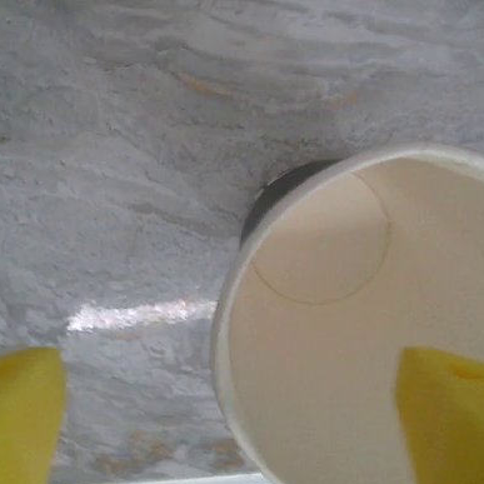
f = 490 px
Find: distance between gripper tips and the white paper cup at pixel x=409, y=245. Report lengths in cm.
13.4
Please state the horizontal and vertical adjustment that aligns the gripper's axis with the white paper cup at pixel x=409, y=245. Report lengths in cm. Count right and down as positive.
[7.5, 3.6]
